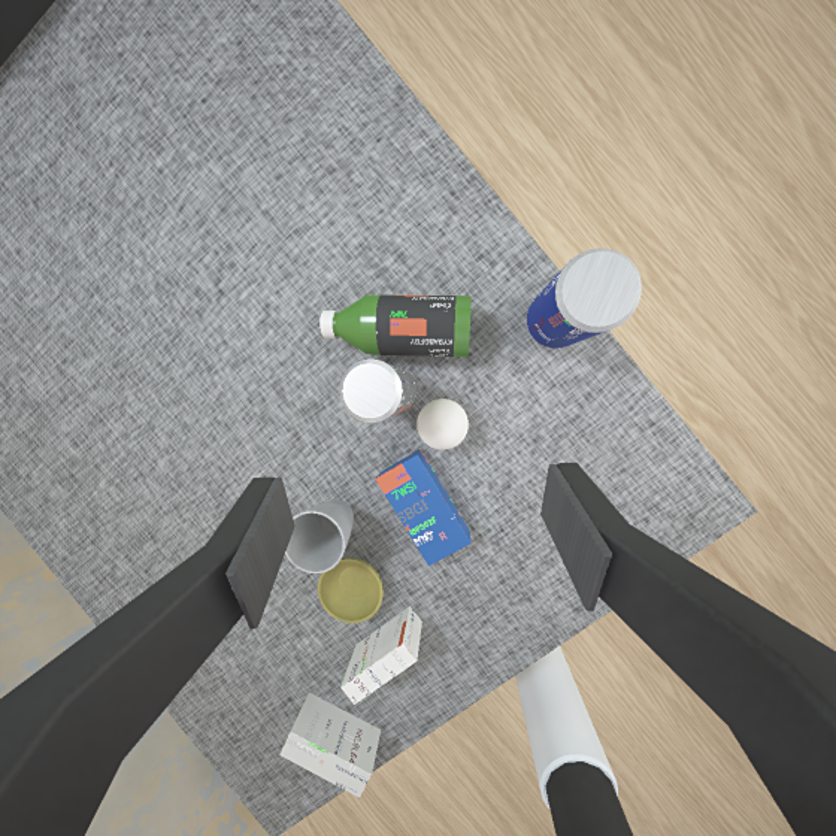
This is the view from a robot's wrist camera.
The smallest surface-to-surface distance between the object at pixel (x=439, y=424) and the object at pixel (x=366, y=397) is 1.4 centimeters.
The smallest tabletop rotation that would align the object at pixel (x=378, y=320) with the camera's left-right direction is 2°.
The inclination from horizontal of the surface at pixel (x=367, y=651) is 90°.
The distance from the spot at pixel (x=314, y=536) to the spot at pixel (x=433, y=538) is 14.3 centimeters.
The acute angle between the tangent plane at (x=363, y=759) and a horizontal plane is 90°.
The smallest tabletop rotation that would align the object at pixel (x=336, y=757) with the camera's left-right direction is 25°.
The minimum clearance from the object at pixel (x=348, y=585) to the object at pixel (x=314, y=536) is 1.9 centimeters.
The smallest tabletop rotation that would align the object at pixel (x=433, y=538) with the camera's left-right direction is 59°.
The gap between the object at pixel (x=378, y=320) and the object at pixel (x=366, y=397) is 1.2 centimeters.
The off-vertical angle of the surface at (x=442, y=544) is 90°.
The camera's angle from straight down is 7°.
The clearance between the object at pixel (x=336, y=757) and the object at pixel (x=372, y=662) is 8.1 centimeters.
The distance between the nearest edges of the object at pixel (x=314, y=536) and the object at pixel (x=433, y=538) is 5.1 centimeters.
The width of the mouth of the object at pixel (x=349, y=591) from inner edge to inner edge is 7.4 centimeters.
